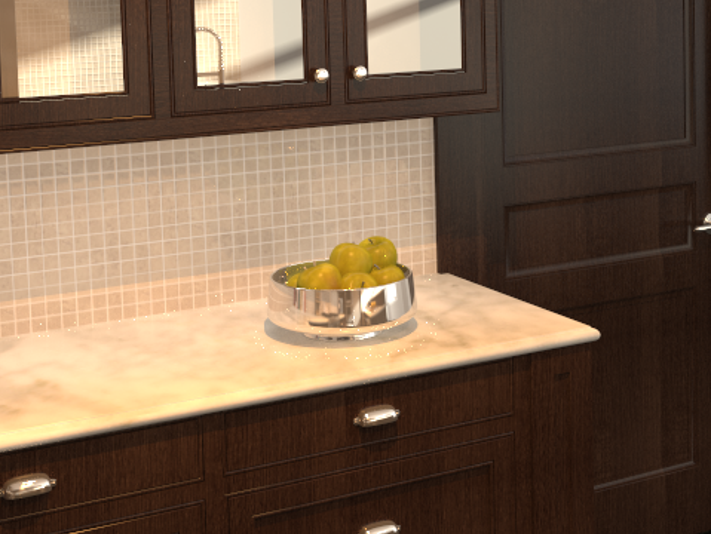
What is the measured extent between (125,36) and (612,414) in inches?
74.9

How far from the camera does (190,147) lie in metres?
2.96

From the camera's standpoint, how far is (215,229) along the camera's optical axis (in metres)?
3.03

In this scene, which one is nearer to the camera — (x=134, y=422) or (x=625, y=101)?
(x=134, y=422)

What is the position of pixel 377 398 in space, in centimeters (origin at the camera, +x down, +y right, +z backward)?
(25, 4, -259)

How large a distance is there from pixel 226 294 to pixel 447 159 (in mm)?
643

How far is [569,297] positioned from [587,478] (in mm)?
847

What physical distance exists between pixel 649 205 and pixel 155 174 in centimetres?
149

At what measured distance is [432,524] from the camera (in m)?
2.71

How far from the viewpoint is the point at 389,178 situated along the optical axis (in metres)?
3.20

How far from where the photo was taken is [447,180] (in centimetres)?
326

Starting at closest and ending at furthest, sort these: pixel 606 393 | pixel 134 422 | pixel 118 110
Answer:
pixel 134 422 < pixel 118 110 < pixel 606 393

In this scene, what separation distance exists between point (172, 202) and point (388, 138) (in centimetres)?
56

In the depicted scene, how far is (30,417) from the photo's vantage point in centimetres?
234

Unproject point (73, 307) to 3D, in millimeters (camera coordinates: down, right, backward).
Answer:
(85, -614, -2914)

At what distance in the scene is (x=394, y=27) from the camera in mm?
2805

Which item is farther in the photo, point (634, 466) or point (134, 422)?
point (634, 466)

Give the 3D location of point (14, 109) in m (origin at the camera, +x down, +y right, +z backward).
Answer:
(-0.30, -0.65, -2.48)

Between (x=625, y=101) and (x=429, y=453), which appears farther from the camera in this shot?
(x=625, y=101)

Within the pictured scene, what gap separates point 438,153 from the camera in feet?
10.6

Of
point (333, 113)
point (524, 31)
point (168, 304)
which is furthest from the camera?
point (524, 31)

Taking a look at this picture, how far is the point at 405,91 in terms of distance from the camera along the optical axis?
112 inches

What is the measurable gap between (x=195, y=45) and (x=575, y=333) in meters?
0.98
